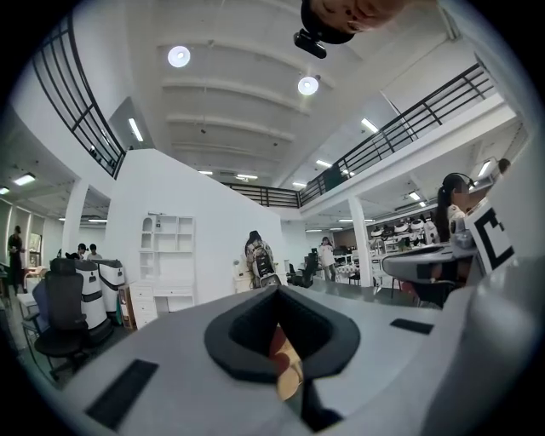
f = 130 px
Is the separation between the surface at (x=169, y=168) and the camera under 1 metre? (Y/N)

N.

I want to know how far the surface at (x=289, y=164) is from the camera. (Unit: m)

5.75 metres.

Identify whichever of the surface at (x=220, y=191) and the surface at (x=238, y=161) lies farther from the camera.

The surface at (x=238, y=161).

